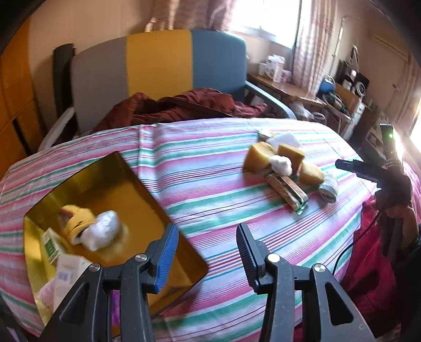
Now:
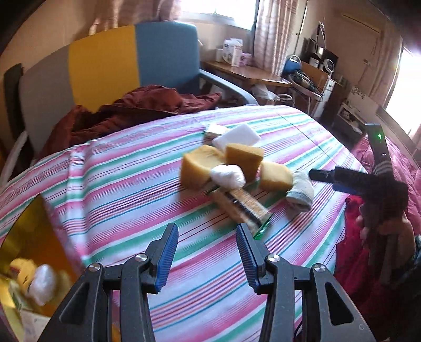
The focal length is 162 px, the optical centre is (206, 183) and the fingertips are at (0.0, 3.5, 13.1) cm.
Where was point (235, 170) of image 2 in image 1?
[287, 160]
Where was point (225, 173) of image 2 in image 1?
[281, 160]
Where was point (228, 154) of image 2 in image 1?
[279, 151]
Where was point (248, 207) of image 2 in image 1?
[293, 189]
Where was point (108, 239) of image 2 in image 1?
[184, 197]
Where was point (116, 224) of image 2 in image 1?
[191, 187]
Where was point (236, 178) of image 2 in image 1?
[288, 166]
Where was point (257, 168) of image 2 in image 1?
[299, 165]
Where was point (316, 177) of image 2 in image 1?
[341, 166]
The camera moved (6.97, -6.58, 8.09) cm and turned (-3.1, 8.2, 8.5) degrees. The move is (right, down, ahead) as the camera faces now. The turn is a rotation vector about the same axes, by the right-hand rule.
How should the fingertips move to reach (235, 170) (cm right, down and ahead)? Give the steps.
Same point in image 1: (287, 160)
Lens distortion: too large to triangulate
Depth ≈ 23.8 cm
Right of the camera = (x - centre x) · depth / focal length = (235 - 206) · 23.8 / 162 = 4.3 cm
Down from the camera = (y - centre y) · depth / focal length = (170 - 183) · 23.8 / 162 = -1.9 cm
From the fingertips = (right, down, depth) - fingertips = (4.3, -1.9, 23.8) - (0.0, 3.5, 13.1) = (4.3, -5.4, 10.7) cm
Between the fingers? no
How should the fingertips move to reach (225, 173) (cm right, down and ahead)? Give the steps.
Same point in image 1: (281, 160)
Lens distortion: too large to triangulate
Depth ≈ 23.2 cm
Right of the camera = (x - centre x) · depth / focal length = (225 - 206) · 23.2 / 162 = 2.7 cm
Down from the camera = (y - centre y) · depth / focal length = (173 - 183) · 23.2 / 162 = -1.4 cm
From the fingertips = (right, down, depth) - fingertips = (2.7, -1.4, 23.2) - (0.0, 3.5, 13.1) = (2.7, -4.9, 10.1) cm
Between the fingers? no
